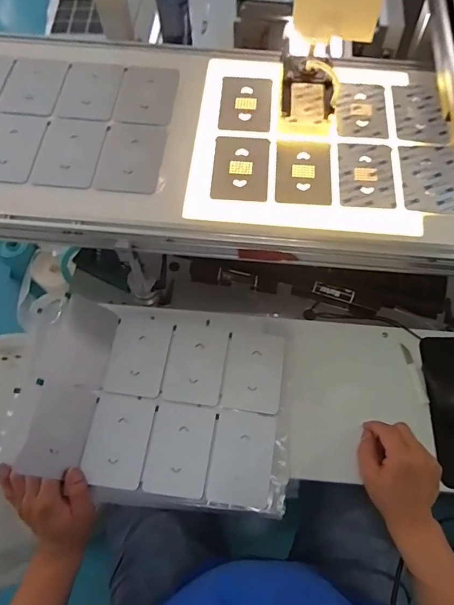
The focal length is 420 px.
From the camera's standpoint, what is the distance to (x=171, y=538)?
571 mm

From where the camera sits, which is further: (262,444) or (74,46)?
(74,46)

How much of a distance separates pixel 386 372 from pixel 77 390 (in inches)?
17.25

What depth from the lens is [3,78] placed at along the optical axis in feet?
2.20

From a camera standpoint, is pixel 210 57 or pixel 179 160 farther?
pixel 210 57

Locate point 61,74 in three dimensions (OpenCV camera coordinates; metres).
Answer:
(-0.244, -0.336, 0.675)

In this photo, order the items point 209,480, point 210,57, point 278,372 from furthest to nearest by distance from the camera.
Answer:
point 210,57
point 278,372
point 209,480

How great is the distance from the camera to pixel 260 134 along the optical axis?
1.965ft

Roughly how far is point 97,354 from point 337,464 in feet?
1.21

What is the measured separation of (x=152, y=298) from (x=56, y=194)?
0.20 metres

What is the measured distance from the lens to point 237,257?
0.55 m

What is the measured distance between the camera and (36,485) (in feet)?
1.69

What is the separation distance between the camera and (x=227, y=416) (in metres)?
0.56

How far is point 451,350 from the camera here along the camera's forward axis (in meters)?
0.60

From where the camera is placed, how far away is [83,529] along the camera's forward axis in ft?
1.69

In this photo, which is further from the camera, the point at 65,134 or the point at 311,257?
the point at 65,134

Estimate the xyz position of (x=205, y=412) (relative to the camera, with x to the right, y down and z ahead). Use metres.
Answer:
(-0.028, 0.150, 0.559)

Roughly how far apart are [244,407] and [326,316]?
0.639 ft

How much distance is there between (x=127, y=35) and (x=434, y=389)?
30.74 inches

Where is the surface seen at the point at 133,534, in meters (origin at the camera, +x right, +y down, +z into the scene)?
(-0.136, 0.338, 0.588)

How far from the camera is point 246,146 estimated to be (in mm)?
591

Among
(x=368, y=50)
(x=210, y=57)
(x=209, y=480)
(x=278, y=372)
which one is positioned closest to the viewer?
(x=209, y=480)

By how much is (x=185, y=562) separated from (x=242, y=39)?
0.86 m
